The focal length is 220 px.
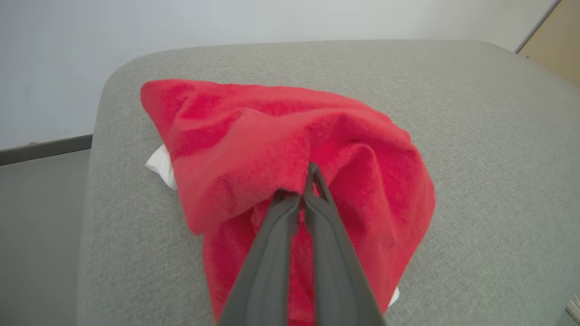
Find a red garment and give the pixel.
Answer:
(272, 126)

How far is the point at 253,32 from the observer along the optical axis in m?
0.539

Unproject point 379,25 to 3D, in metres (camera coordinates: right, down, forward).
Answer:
(0.257, -0.449, 0.636)

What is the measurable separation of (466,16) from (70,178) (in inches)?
51.93

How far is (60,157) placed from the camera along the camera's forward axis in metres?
0.595

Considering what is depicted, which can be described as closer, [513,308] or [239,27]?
[513,308]

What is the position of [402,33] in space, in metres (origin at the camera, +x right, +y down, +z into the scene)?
(0.342, -0.454, 0.678)

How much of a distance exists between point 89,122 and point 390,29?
87.6cm

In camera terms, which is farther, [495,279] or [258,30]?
[258,30]

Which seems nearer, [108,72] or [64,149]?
[108,72]

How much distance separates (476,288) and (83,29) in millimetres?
715

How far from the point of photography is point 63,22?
0.397 metres

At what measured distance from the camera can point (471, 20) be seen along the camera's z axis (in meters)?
0.727

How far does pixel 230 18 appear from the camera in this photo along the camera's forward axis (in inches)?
19.67

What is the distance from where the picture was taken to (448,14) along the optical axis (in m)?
0.682

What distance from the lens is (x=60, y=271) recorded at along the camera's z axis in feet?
1.462

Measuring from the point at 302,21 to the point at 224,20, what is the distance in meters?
0.195

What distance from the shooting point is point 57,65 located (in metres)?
0.443

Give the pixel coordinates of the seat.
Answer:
[476,136]
